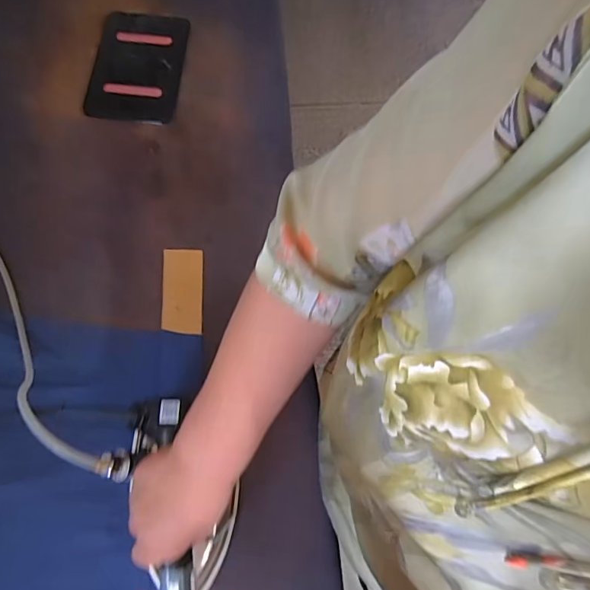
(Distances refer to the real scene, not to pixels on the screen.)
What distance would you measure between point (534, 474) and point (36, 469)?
1.775 ft

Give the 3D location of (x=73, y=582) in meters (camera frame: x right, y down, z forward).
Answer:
(-0.257, 0.333, 0.494)

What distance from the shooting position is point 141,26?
2.465 ft

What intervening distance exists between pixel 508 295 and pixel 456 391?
0.05m

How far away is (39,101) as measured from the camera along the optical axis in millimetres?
694

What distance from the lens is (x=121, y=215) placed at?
2.078ft

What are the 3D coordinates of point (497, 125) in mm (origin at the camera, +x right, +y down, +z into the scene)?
(86, -74, 217)

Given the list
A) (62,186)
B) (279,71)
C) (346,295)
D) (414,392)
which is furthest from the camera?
(279,71)

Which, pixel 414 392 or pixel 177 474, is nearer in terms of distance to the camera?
pixel 414 392

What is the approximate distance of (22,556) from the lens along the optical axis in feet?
1.61

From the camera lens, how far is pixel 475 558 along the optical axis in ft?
0.76

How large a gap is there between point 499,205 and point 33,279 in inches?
23.19

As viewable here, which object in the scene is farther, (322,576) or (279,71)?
(279,71)

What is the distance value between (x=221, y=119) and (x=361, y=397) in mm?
598

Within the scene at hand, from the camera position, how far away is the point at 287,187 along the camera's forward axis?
0.36m

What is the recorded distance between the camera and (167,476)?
1.232 ft

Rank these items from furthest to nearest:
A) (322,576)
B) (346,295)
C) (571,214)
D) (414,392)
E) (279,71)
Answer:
(279,71) → (322,576) → (346,295) → (414,392) → (571,214)

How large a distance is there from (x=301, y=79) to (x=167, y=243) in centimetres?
132.2

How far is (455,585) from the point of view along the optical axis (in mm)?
240

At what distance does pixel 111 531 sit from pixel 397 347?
458 millimetres

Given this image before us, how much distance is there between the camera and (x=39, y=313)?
587mm

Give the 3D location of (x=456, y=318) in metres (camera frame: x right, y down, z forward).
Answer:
(0.075, 0.012, 0.231)

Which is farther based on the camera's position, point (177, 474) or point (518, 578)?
point (177, 474)
